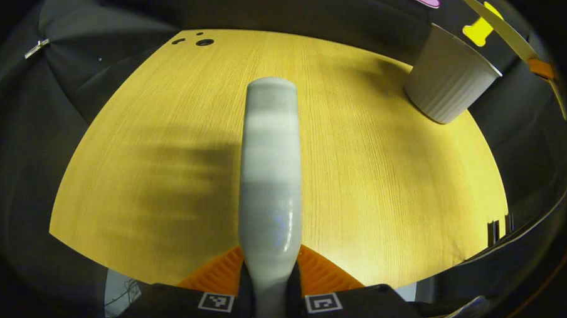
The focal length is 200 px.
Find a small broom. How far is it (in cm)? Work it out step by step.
Location: (271, 174)
Edge pixels: (238, 226), (302, 226)
Size in the image = 302 - 238 = 64 px
Physical size ≈ 3.6 cm
Depth = focal length * physical size / size in the image = 200 * 3.6 / 64 = 11.2 cm
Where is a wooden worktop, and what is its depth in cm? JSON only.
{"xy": [368, 174], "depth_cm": 29.1}
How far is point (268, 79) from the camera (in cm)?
13.8
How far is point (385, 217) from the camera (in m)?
0.252
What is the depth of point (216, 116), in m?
0.338
